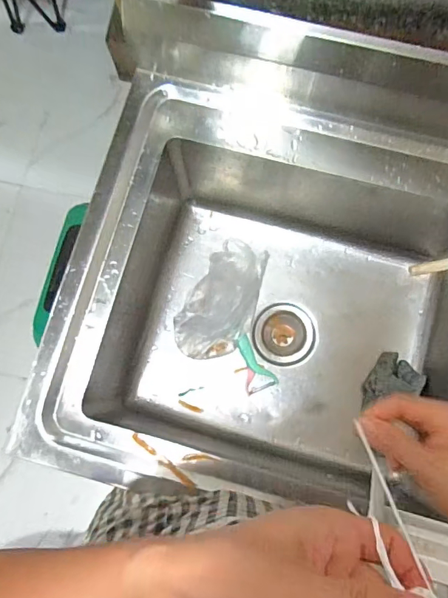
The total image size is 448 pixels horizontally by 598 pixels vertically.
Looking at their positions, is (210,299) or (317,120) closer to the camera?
(317,120)

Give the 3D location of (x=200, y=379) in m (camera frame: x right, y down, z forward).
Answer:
(-0.044, 0.150, 0.829)

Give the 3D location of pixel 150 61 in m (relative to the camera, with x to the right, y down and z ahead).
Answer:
(-0.104, -0.336, 0.627)

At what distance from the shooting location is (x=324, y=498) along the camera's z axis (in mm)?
591

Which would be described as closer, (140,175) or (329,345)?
(140,175)

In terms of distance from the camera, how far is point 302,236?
2.805 feet

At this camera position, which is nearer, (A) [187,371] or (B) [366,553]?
(B) [366,553]

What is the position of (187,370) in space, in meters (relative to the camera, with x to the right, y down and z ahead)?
(-0.068, 0.133, 0.829)

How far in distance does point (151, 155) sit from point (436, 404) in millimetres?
486

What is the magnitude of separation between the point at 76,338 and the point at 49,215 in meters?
1.04

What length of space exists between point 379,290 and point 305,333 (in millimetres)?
160

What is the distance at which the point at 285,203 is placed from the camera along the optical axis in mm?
775

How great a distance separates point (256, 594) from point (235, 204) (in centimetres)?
70.1

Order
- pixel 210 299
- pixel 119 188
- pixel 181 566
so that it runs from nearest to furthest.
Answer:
pixel 181 566, pixel 119 188, pixel 210 299

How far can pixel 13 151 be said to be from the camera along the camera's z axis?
149.1cm

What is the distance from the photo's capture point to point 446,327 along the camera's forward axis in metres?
0.75

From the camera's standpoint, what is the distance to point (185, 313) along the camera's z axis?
828 millimetres

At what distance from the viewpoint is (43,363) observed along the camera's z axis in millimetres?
589

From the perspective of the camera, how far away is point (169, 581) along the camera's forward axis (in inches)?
9.12

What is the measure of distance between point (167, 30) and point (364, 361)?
2.048ft

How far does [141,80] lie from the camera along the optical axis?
643mm

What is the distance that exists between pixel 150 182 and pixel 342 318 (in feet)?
1.45

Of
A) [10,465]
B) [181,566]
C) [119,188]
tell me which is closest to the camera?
[181,566]
